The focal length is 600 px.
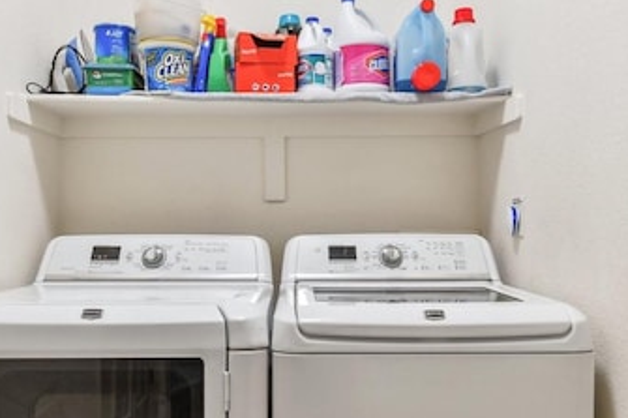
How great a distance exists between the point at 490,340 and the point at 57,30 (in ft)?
5.69

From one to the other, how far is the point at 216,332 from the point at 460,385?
510mm

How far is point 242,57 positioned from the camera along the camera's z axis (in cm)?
183

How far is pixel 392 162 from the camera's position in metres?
2.11

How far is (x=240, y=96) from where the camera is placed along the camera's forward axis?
5.78ft

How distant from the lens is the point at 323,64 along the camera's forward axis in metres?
1.87

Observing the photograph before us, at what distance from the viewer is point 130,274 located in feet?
5.65

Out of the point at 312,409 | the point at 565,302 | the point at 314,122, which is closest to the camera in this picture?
the point at 312,409

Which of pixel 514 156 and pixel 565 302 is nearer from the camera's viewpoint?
pixel 565 302

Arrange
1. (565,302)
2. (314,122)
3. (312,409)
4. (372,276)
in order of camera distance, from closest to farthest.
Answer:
(312,409) < (565,302) < (372,276) < (314,122)

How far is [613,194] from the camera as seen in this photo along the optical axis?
126cm

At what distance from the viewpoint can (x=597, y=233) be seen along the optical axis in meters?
1.33

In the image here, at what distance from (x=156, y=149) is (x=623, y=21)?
56.3 inches

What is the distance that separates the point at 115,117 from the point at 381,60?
910 millimetres

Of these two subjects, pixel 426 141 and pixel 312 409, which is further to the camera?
pixel 426 141

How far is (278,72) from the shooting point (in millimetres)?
1835

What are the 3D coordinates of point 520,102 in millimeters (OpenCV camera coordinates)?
(580, -300, 1736)

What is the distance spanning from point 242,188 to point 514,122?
2.94ft

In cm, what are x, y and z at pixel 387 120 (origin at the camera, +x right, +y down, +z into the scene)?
(25, -30, 208)

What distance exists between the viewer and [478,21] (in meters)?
2.18

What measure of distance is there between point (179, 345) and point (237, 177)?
3.11 feet

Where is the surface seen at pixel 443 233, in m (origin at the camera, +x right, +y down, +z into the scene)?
(0.43, 0.08, 2.03)

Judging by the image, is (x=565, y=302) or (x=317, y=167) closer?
(x=565, y=302)
